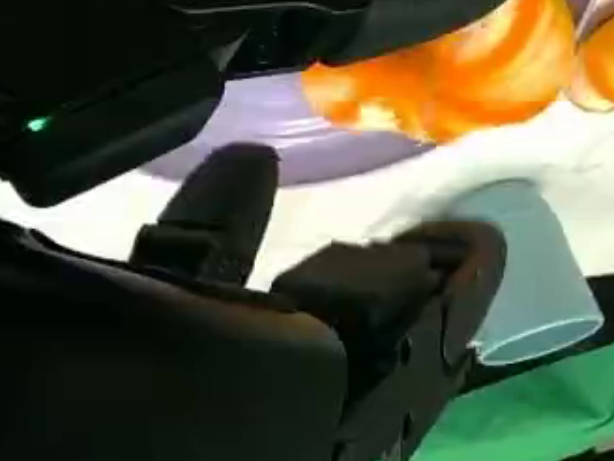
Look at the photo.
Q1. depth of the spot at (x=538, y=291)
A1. About 17in from the camera.

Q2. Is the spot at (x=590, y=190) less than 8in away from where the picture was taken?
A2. nope

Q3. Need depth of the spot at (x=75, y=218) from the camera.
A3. The camera is 14in from the spot at (x=75, y=218).

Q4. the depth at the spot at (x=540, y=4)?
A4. Somewhere near 9in.

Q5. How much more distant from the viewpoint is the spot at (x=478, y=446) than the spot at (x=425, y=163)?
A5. 20in more distance.

